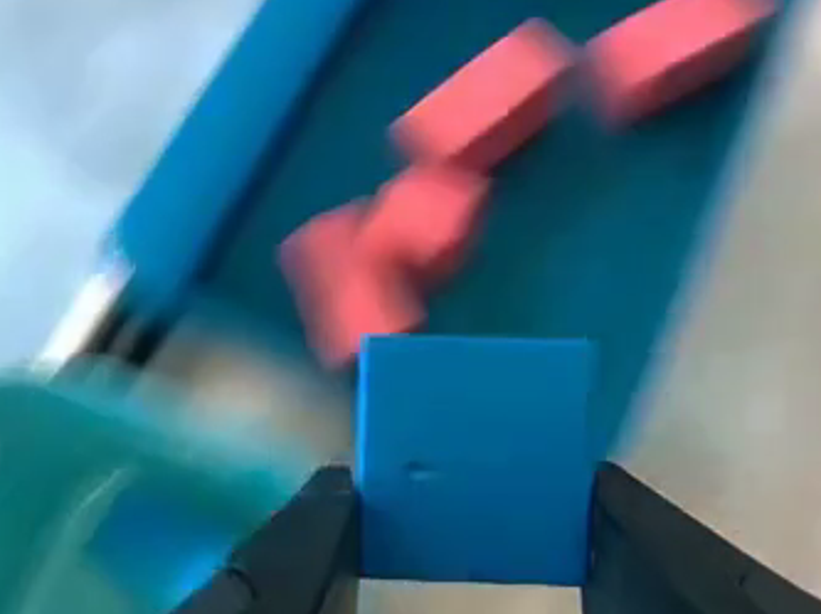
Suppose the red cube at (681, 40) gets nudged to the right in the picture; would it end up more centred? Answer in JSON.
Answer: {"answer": "no"}
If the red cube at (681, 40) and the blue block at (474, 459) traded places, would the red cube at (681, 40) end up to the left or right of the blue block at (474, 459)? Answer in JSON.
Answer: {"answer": "left"}
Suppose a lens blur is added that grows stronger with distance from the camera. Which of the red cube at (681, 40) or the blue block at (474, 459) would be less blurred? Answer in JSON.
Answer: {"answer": "the blue block"}
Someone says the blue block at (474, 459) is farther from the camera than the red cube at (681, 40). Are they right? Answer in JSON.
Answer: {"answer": "no"}
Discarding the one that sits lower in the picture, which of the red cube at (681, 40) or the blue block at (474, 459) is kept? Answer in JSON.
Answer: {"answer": "the red cube"}
